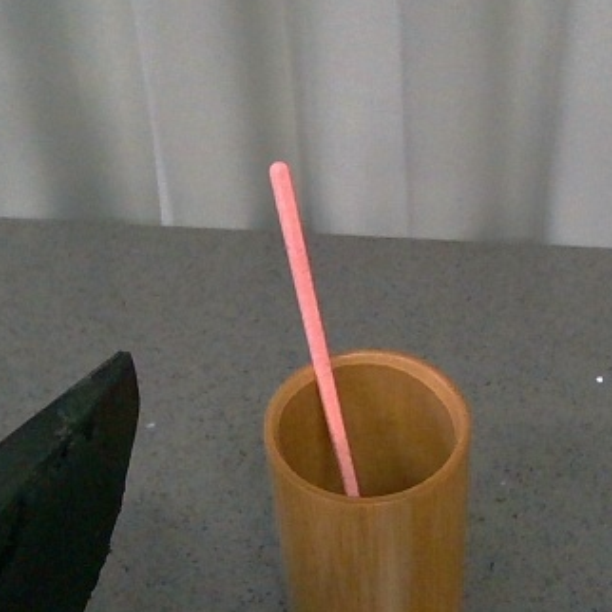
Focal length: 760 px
* **the pink chopstick side-to-side offset (centimetres):** left 4.4
